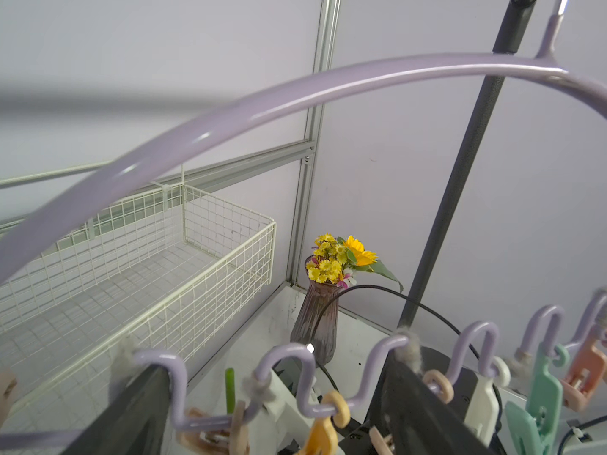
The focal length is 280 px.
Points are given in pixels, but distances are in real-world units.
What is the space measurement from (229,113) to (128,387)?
0.07 m

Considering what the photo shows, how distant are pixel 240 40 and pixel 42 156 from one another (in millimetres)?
306

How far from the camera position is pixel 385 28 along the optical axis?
0.59 meters

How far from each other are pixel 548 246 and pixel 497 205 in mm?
115

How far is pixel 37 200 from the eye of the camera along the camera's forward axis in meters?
0.24

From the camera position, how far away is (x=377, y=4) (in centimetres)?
58.6

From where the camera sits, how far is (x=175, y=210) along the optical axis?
0.39 meters

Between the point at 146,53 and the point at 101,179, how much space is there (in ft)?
1.04

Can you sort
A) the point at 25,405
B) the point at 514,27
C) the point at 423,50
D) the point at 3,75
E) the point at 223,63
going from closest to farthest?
1. the point at 25,405
2. the point at 3,75
3. the point at 514,27
4. the point at 223,63
5. the point at 423,50

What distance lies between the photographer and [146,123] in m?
0.32

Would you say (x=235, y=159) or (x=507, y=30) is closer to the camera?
(x=507, y=30)

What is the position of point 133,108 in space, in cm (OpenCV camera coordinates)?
(-19.0, -12.4, 29.7)

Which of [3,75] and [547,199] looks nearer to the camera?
[3,75]

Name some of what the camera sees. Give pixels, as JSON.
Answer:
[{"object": "lilac clothes hanger", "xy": [276, 101]}]

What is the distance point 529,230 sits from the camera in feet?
1.99

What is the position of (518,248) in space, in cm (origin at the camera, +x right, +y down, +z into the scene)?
(43.8, 3.9, 62.6)

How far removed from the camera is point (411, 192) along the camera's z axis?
682 mm

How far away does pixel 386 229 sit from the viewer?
0.74m
